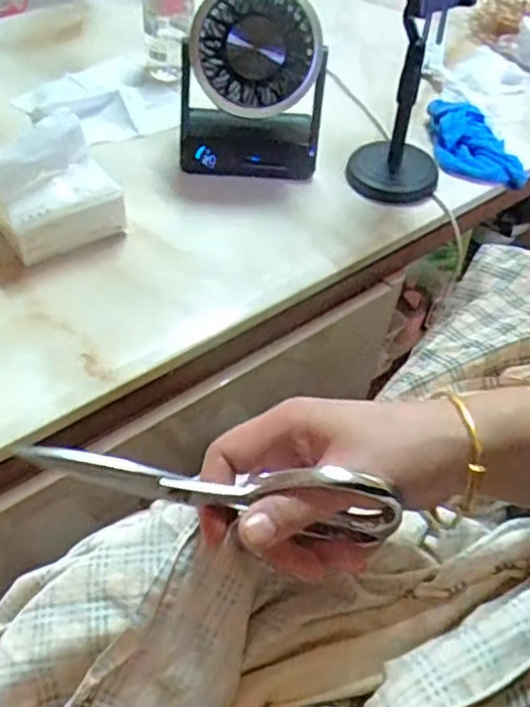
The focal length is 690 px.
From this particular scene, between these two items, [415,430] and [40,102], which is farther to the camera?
[40,102]

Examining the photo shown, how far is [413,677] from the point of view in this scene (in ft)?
1.06

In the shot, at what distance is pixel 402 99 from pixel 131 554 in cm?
59.1

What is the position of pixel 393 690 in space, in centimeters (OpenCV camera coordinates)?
(5.8, 15.3, 32.5)

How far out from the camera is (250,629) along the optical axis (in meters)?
0.37

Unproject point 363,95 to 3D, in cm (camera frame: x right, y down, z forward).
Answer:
(15.2, -39.7, 103.9)

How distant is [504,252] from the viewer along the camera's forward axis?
647 mm

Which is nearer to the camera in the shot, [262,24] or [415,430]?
[415,430]

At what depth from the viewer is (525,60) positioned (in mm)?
1045

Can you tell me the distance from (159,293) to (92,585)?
1.220ft

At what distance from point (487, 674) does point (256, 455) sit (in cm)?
14.2

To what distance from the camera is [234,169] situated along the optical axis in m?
0.81

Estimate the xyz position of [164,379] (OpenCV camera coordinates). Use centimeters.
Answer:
(-9.6, 2.5, 64.7)

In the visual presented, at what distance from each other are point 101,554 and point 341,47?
940mm

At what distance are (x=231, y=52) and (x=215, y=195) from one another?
0.16 meters

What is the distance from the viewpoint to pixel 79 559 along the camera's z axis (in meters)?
0.38

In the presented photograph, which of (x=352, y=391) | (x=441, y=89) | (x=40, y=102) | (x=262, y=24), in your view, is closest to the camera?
(x=262, y=24)

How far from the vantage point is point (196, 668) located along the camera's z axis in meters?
0.35

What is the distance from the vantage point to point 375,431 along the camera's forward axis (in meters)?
0.33

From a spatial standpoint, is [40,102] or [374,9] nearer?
[40,102]

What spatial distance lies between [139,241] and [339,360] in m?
0.60

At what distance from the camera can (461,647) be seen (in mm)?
328

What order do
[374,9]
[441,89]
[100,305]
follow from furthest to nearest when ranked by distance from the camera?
1. [374,9]
2. [441,89]
3. [100,305]
